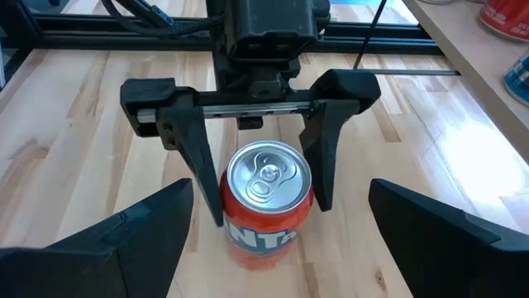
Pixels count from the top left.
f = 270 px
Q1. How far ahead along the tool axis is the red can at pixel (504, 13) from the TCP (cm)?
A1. about 17.7 cm

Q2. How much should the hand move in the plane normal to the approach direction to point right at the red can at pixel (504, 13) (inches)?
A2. right: 8.4 in, up: 3.3 in

